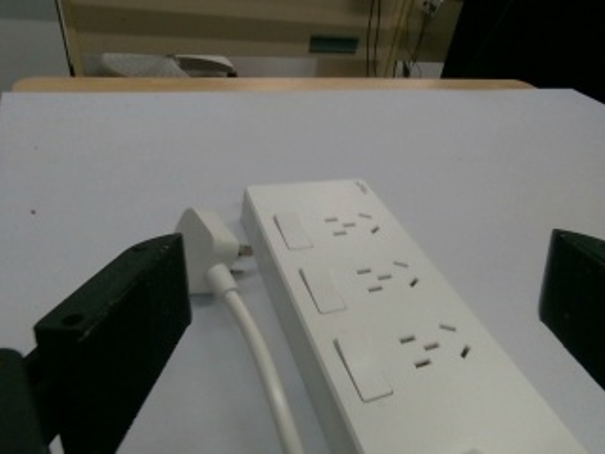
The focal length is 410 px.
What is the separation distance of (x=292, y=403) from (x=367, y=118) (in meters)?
0.334

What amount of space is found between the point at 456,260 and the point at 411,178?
102mm

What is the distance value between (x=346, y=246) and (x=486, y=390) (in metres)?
0.098

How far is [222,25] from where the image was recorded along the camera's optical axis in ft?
4.639

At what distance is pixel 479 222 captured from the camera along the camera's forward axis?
312mm

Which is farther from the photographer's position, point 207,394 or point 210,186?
point 210,186

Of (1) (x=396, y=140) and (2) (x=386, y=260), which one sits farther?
(1) (x=396, y=140)

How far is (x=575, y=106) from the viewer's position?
609 millimetres

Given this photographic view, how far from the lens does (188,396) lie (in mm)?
176

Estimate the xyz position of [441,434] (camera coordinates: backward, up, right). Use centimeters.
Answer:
(-14.9, -7.7, 5.1)

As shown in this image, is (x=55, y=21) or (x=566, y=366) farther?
(x=55, y=21)

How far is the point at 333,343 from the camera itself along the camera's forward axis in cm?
17.5

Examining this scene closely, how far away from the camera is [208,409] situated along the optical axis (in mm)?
173

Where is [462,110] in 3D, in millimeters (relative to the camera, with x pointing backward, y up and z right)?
(-510, 148, 203)

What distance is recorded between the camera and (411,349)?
0.583 ft

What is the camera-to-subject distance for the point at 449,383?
6.54 inches

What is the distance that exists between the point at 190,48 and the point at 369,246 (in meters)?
1.407

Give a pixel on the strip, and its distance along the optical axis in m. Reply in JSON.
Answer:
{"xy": [394, 320], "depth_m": 0.189}
